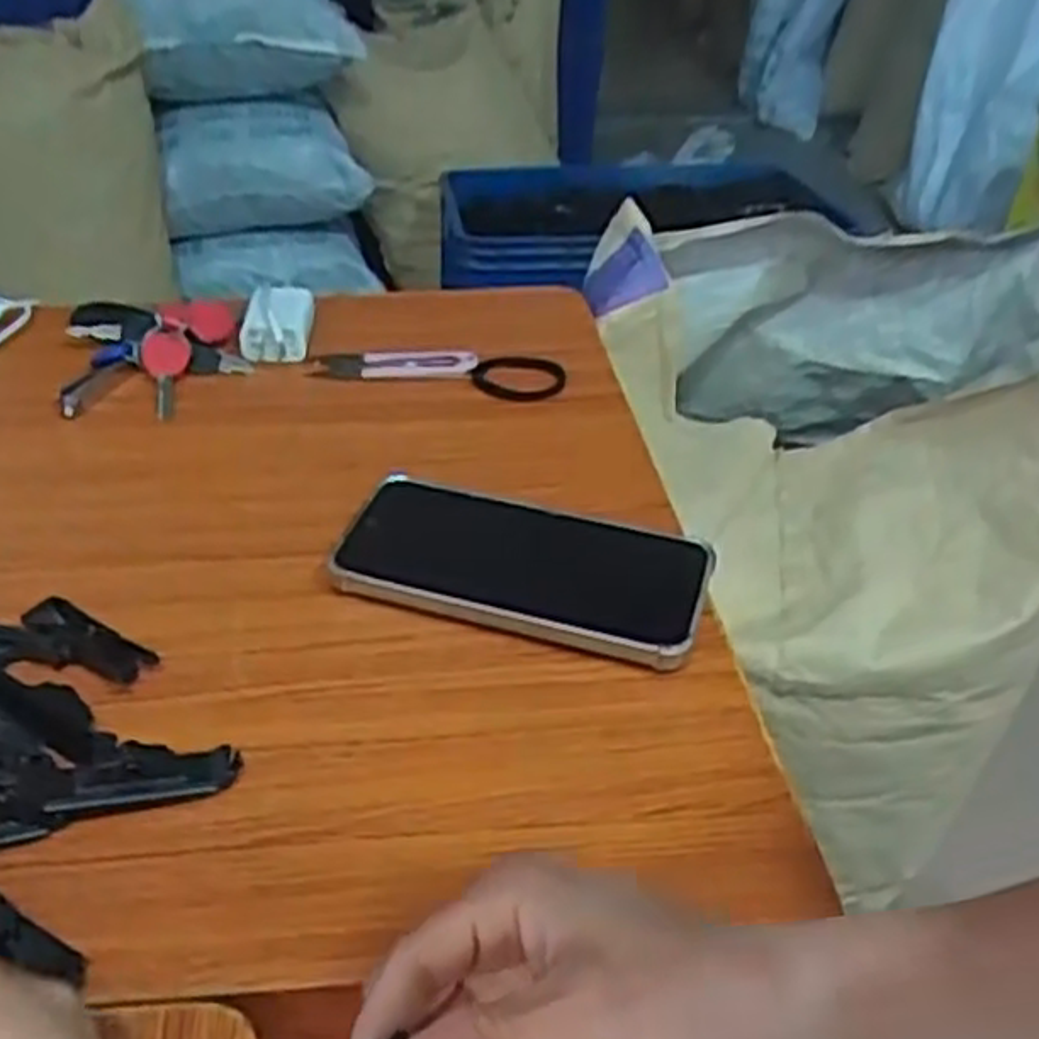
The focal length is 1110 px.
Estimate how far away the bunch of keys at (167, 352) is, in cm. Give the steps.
Edges: (81, 373), (251, 370)
Actual size ~ 10.4 cm
Size in pixels = sqrt((251 - 81)**2 + (373 - 370)**2) = 170 px
Distance = focal length * actual size / size in pixels = 1110 * 10.4 / 170 = 67.9 cm
